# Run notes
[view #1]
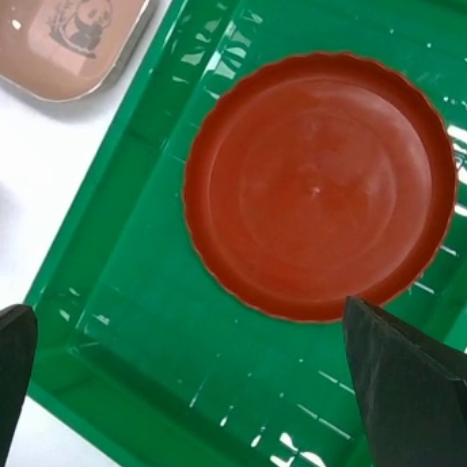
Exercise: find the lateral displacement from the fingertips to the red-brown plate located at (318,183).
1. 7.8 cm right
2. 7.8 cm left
1
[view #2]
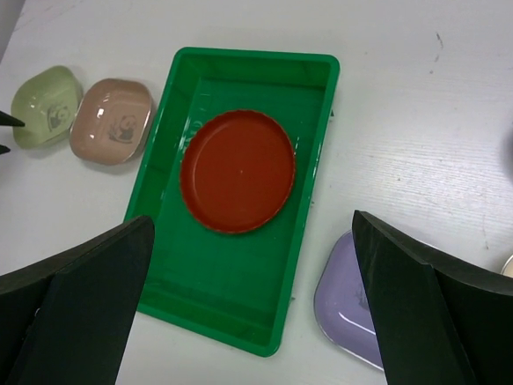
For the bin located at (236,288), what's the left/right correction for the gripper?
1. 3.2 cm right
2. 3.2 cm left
2
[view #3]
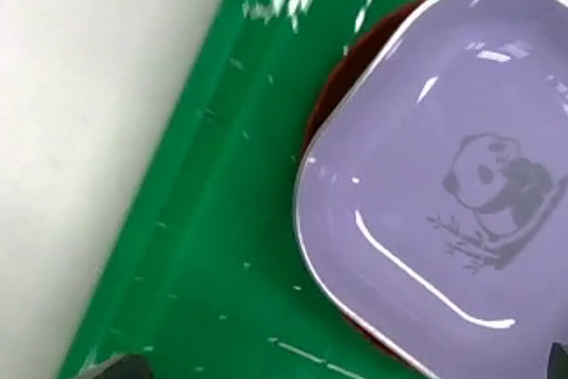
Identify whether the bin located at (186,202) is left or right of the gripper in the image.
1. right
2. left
2
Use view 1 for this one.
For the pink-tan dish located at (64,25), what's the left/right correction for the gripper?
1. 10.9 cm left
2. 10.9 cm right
1
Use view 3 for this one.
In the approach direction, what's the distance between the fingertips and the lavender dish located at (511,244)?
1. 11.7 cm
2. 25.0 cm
1
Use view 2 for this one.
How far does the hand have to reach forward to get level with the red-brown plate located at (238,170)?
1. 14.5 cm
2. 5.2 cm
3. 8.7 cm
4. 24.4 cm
4
